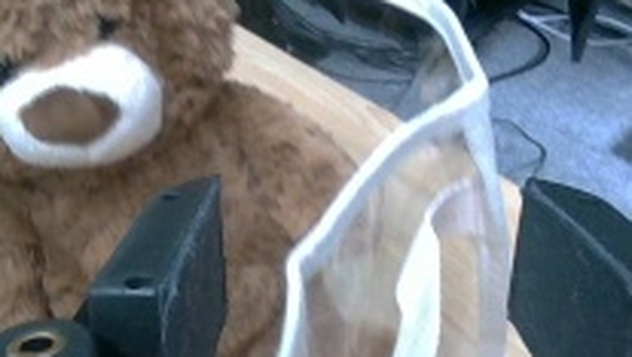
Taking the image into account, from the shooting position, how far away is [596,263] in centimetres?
8.0

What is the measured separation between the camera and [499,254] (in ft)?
0.779

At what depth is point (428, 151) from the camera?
21.4cm

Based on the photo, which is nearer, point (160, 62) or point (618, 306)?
point (618, 306)

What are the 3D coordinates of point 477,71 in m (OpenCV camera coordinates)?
(0.052, -0.034, 0.216)

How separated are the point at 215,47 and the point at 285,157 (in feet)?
0.196

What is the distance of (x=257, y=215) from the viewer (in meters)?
0.304

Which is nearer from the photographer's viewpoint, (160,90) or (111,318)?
(111,318)

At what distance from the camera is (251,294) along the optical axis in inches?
11.80

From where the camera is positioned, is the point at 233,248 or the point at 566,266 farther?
the point at 233,248

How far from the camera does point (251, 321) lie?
1.007 feet

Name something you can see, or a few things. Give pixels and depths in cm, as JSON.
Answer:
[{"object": "bear", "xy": [71, 96], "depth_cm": 22.9}]

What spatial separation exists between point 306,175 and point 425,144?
3.98 inches

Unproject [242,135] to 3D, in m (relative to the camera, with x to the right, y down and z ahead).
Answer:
(-0.034, -0.020, 0.309)

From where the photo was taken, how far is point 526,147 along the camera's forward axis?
152.3 cm

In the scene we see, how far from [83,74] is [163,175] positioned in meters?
0.063

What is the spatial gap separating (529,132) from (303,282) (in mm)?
1504

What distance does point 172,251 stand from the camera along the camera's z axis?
0.079 metres
